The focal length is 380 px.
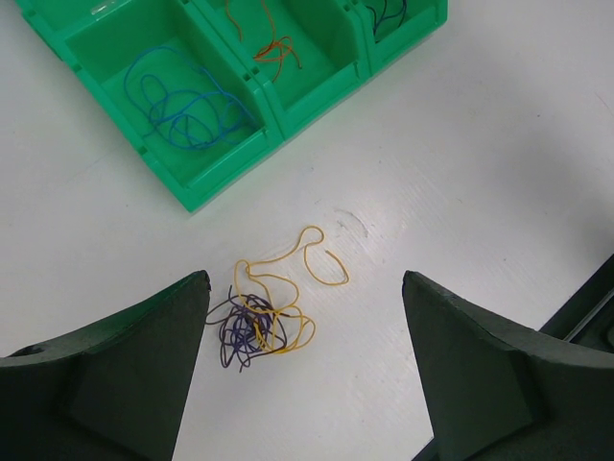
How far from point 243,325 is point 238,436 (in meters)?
0.11

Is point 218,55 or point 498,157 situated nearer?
point 218,55

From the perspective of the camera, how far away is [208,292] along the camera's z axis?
15.1cm

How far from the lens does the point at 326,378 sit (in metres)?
0.38

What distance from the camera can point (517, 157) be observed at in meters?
0.45

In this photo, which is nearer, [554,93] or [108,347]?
[108,347]

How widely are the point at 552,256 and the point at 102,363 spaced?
0.48 meters

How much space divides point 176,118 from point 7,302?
24.3cm

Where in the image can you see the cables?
[257,327]

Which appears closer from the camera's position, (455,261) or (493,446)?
(493,446)

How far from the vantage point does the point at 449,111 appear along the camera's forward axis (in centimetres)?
44.2

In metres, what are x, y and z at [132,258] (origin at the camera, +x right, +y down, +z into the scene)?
(-0.177, 0.022, 0.377)

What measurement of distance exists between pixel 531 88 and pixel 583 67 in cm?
8.1

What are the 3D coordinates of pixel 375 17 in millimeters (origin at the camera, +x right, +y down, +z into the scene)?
(77, -254, 433)

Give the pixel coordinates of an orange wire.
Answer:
[273, 48]

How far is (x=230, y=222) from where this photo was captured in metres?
0.39

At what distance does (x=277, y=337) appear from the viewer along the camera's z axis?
0.38m

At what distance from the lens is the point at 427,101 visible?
440mm

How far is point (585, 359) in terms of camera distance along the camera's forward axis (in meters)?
0.06

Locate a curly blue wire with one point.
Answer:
[183, 100]
